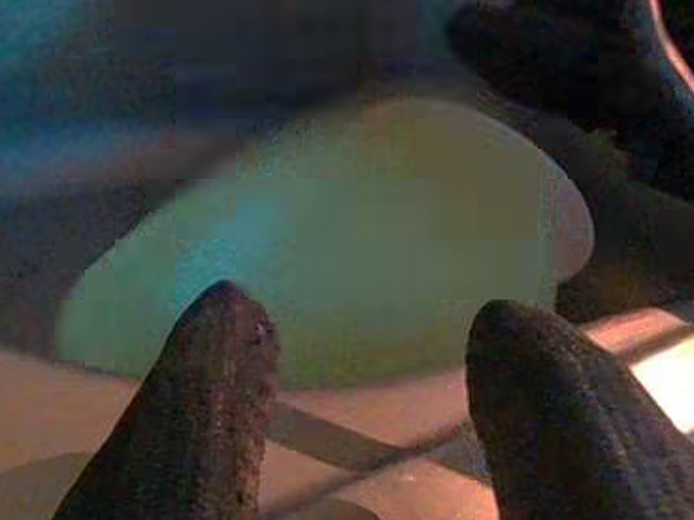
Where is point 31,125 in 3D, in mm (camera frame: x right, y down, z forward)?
(-191, -81, 451)

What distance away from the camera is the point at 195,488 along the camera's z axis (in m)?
0.064

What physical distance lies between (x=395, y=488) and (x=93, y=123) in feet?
1.378

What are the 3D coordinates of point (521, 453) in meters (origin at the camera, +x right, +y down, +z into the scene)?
(0.018, 0.021, 0.083)

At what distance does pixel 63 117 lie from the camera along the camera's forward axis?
1.517 ft

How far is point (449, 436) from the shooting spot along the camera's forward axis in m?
0.121

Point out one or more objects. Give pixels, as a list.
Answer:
- plate (344, 260)

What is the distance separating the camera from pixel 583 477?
0.230ft

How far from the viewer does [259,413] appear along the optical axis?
0.080 m

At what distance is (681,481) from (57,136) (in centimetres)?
45.9

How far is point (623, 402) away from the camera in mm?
75

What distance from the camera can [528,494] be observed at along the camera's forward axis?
0.080 meters

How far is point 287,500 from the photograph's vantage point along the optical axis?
0.348 ft
